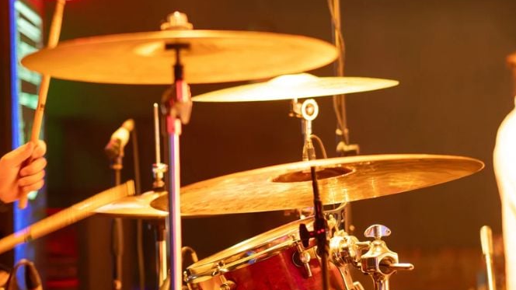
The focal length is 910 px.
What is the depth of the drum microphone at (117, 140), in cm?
343.8
